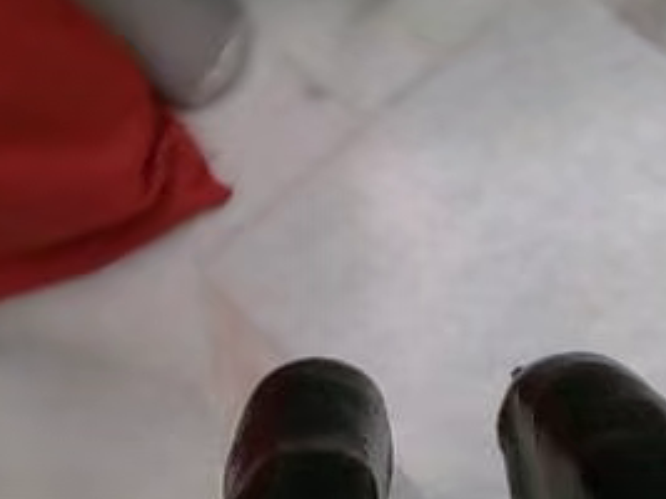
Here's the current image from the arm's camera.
* **range to the surface at (x=238, y=467):** 0.082 meters
* **depth reading for the surface at (x=659, y=130):** 0.618 meters
* **lens-to-surface at (x=240, y=41) distance:** 0.677 meters
